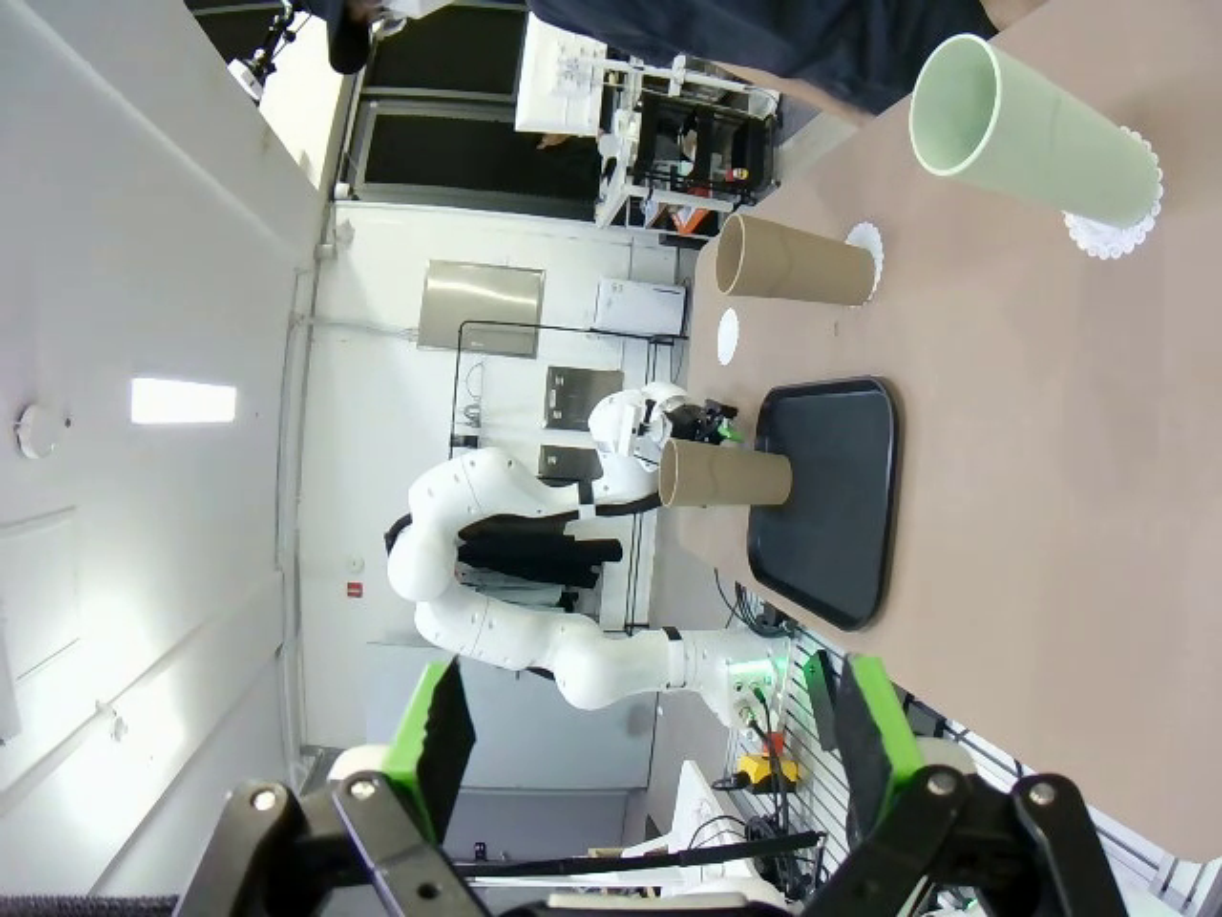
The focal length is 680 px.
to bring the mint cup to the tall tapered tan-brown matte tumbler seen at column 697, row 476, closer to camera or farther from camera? farther
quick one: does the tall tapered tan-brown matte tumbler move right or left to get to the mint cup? right
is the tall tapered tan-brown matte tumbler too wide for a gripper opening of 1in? yes
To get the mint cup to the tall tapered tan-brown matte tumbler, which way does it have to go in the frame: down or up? down
